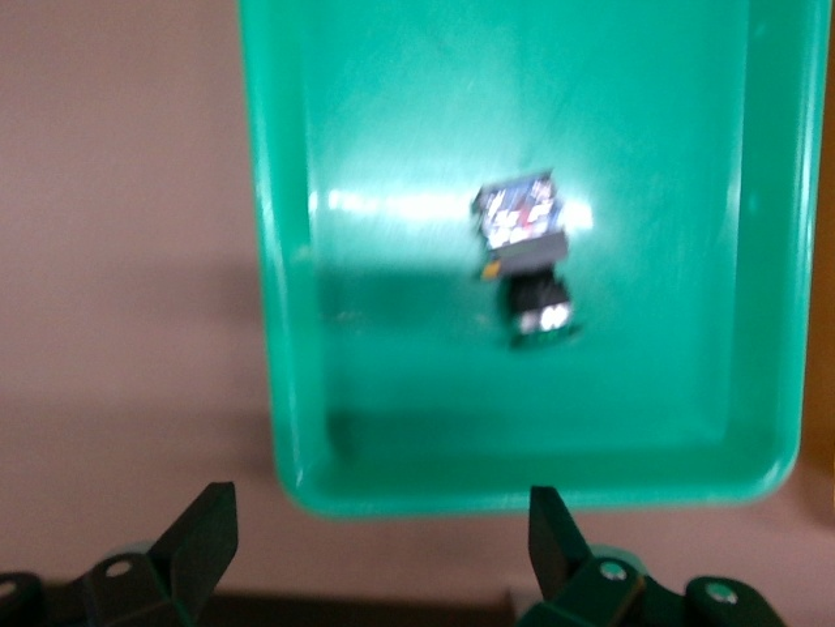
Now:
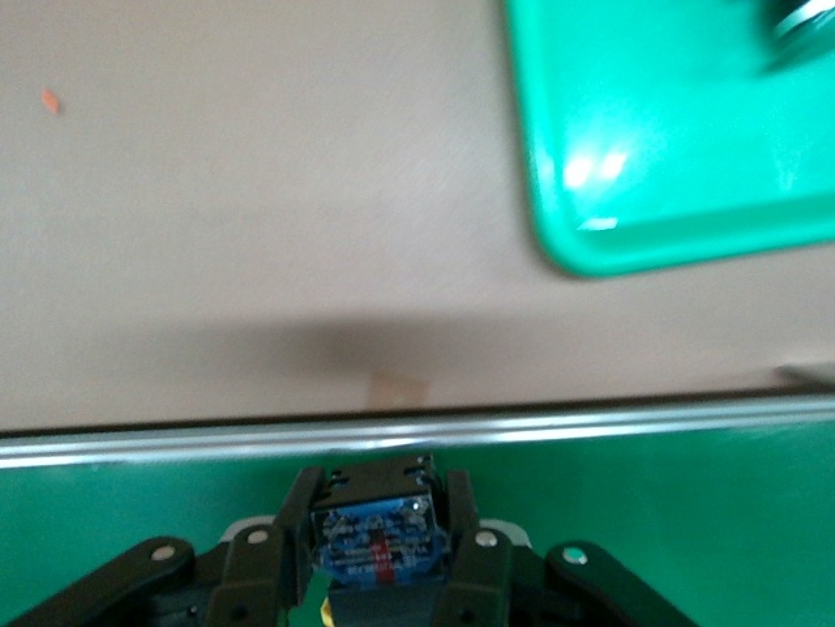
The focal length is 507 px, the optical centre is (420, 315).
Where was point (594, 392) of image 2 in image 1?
[342, 591]
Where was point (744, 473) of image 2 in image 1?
out of view
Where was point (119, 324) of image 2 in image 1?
out of view
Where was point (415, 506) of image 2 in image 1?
moved
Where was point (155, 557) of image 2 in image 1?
on the gripper
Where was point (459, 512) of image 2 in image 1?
on the gripper
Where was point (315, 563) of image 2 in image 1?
on the gripper
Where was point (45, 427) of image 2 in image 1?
out of view
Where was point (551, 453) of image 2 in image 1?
out of view
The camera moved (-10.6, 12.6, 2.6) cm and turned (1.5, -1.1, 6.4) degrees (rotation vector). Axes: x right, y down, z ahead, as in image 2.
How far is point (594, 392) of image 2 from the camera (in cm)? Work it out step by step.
Same point in image 1: (342, 591)
Lens distortion: small
With the camera's turn undone = (342, 591) rotated by (-1.5, 1.1, -6.4) degrees = (383, 614)
Parallax in y = 614 - 392 = 222 px
Pixels from centre = 614 - 315 = 299 px
Depth = (focal length · move down - pixels from centre · move ahead) / parallax = (507 · 12.6 - 299 · 2.6) / 222 = (6388.2 - 777.4) / 222 = 5610.8 / 222 = 25.3 cm
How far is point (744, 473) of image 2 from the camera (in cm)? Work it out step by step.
Same point in image 1: out of view, so can't triangulate
Depth ≈ 17.9 cm
